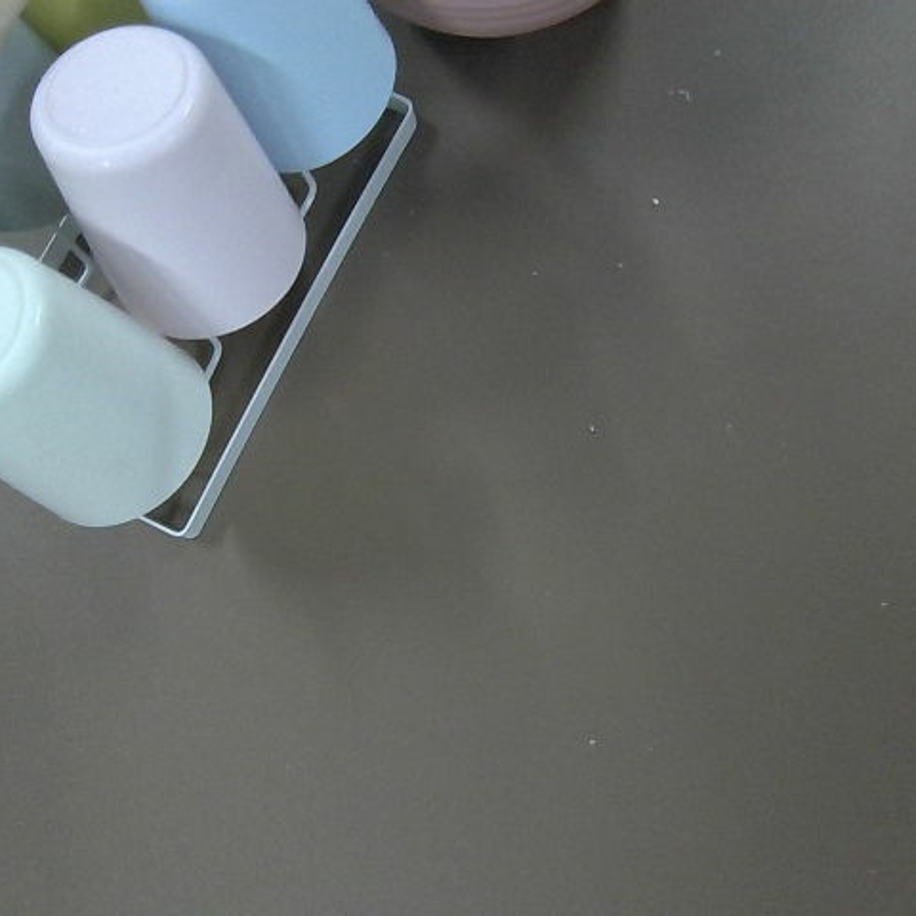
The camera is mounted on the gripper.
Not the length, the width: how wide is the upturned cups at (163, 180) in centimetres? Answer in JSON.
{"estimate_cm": 6}

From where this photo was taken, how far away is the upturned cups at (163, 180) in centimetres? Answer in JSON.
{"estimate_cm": 27}

